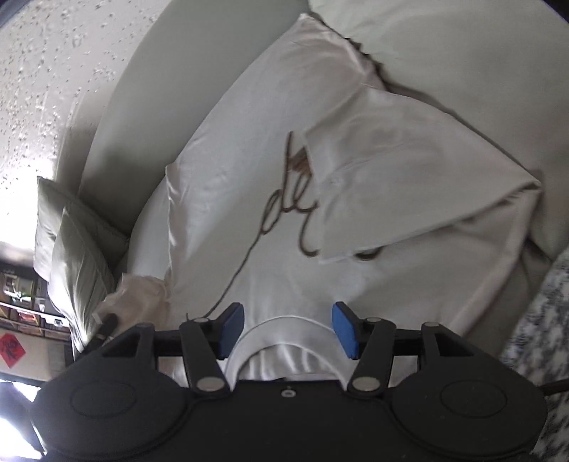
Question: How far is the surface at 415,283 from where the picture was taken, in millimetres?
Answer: 142 mm.

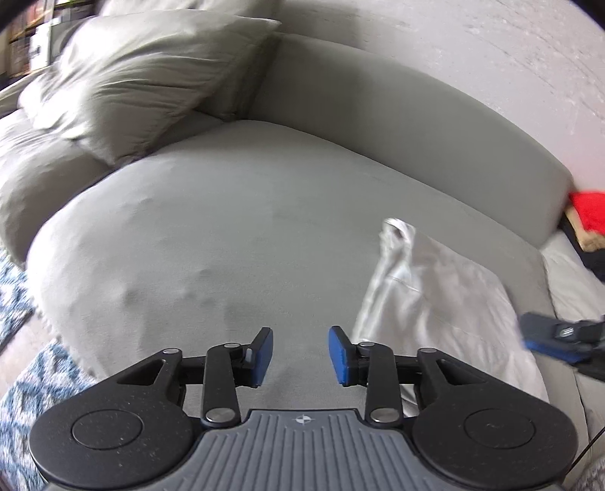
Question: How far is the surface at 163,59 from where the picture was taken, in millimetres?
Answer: 387 mm.

